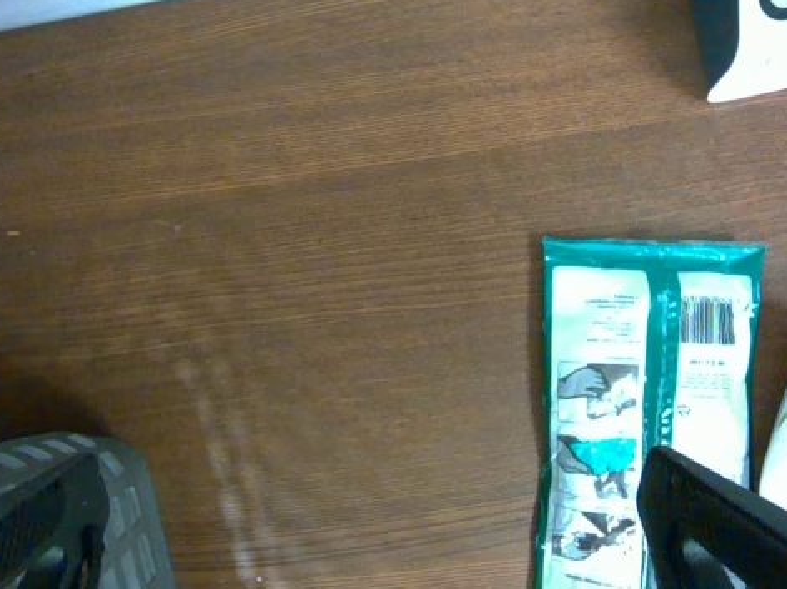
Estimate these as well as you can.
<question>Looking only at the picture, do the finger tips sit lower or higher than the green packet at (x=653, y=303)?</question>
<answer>Lower.</answer>
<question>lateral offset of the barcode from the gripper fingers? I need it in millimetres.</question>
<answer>Right 211 millimeters.</answer>
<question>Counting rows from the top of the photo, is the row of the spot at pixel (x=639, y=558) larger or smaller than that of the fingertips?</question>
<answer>Larger.</answer>
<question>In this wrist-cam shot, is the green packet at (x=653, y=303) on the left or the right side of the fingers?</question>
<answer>Right.</answer>
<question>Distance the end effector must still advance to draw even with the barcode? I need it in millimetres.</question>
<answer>233 millimeters.</answer>
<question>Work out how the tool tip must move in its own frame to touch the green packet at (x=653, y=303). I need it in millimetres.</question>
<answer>Right 178 millimeters, down 87 millimeters, forward 237 millimeters.</answer>
